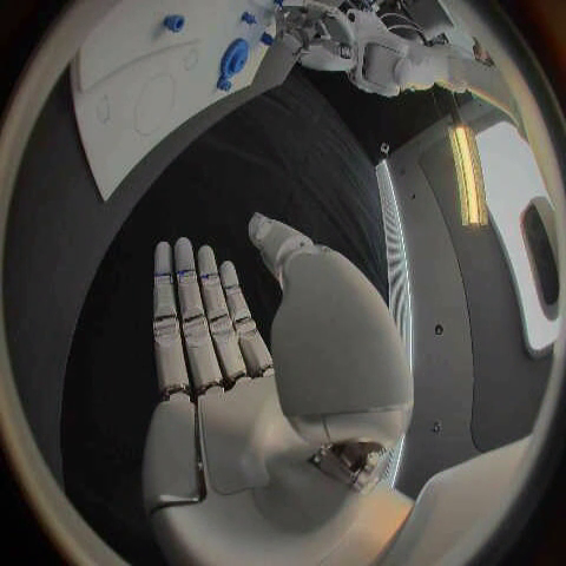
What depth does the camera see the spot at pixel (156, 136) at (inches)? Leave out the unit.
5.4
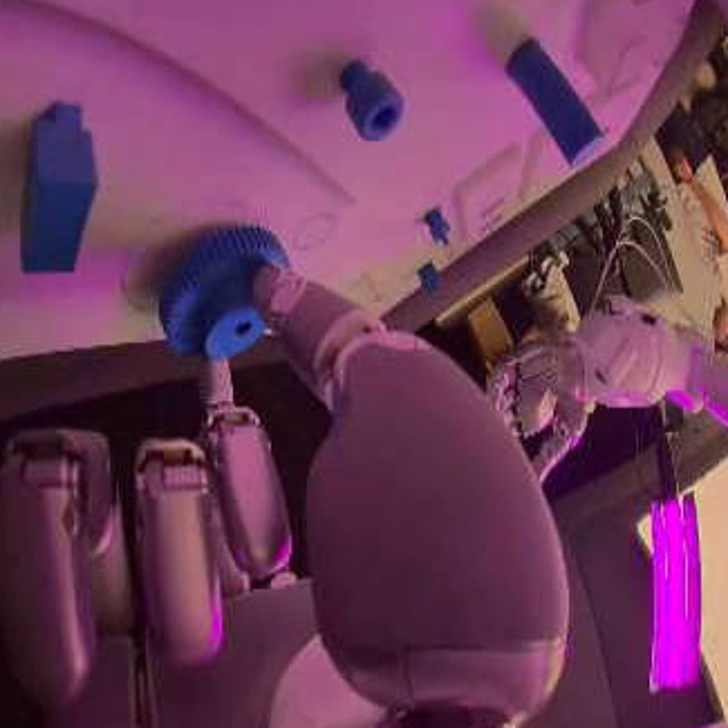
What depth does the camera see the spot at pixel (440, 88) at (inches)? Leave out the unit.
4.2
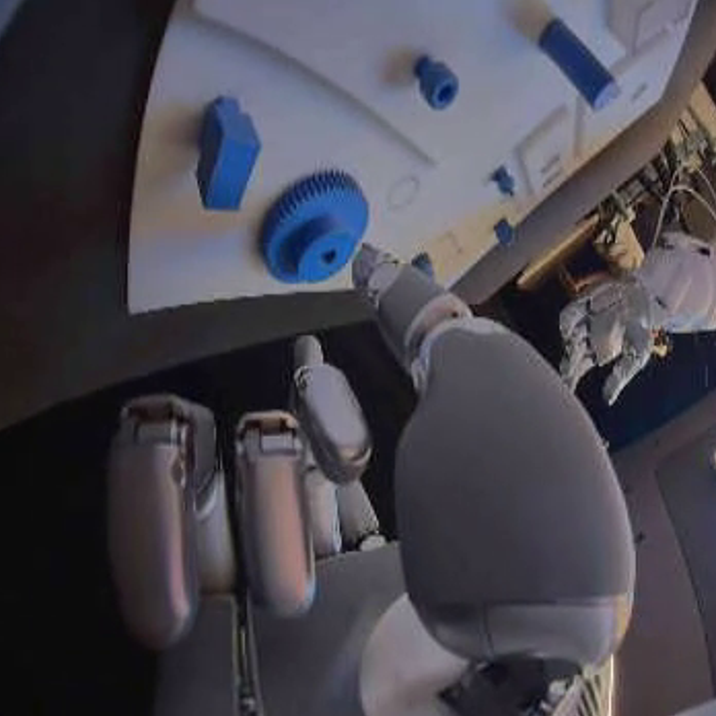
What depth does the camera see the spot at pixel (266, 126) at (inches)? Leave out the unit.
3.5
